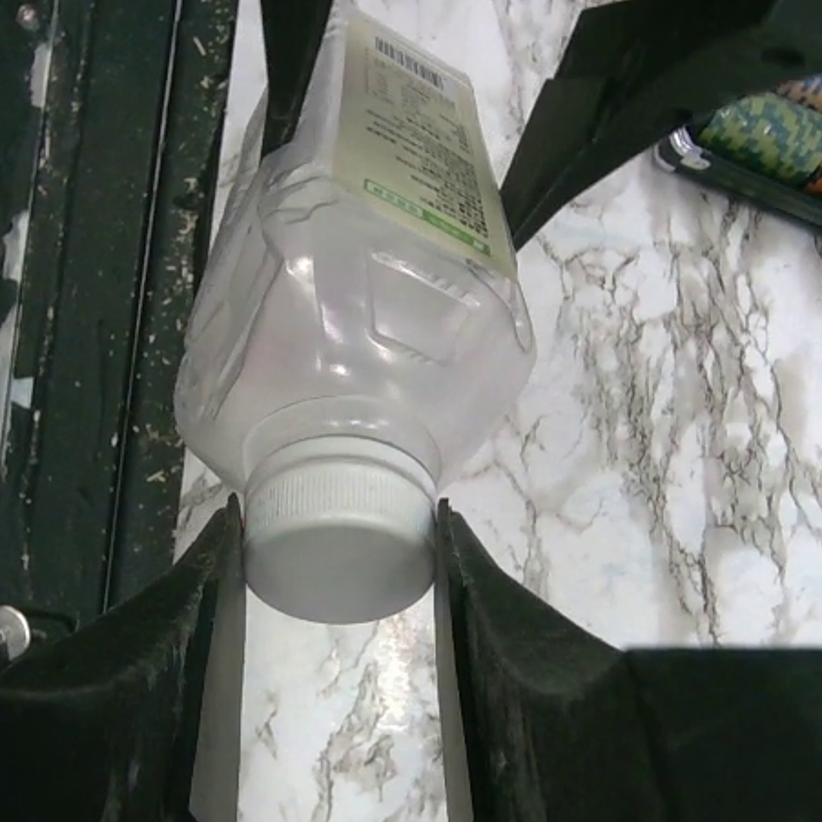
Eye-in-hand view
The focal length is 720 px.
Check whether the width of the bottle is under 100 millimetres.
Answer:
yes
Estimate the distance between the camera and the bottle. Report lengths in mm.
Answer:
147
